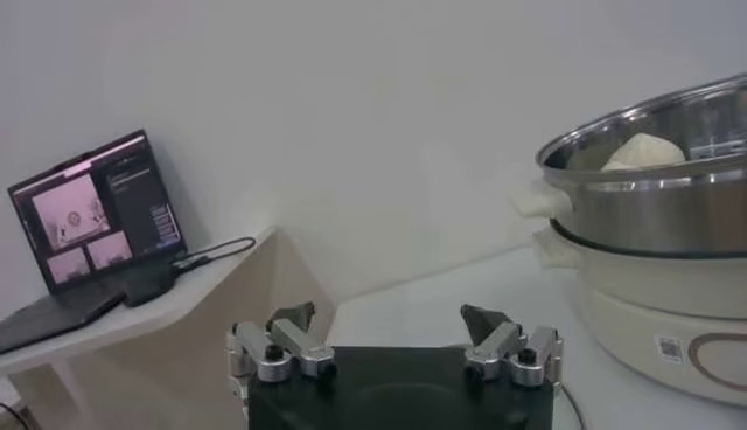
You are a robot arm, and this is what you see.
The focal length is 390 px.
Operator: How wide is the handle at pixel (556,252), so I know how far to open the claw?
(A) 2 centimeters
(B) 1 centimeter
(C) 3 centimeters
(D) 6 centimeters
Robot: C
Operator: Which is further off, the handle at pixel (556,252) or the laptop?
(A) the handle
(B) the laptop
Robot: B
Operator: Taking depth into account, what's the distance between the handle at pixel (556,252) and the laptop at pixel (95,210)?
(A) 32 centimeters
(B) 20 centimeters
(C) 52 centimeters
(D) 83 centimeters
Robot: D
